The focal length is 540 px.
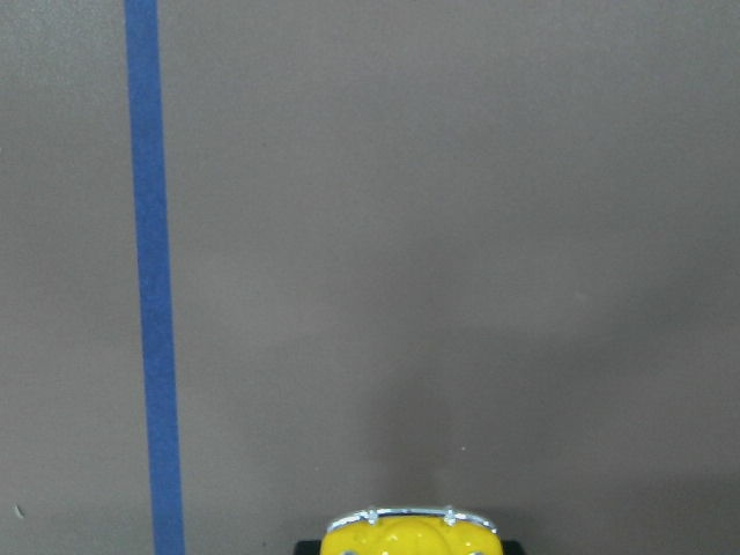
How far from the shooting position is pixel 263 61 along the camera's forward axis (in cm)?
16.9

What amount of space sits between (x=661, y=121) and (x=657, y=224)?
0.108 ft

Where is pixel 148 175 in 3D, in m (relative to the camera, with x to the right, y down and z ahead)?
(-0.070, -0.033, 0.171)

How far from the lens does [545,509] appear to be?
179 mm

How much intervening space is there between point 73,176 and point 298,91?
7.7 cm

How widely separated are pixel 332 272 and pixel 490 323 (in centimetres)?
5.4

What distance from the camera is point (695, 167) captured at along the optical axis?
172 mm

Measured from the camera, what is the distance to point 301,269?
0.173 metres

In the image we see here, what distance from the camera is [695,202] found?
0.567 ft

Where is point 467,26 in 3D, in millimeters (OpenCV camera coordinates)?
(31, -80, 169)

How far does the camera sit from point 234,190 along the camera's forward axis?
0.562 feet

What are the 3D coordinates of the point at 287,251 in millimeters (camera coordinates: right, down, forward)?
(-27, -9, 173)

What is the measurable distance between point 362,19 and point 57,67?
0.319 ft

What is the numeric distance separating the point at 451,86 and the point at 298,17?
52 mm

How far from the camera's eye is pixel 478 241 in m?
0.173

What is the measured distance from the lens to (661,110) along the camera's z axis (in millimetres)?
171

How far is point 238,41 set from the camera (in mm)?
168

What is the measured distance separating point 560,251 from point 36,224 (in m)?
0.168
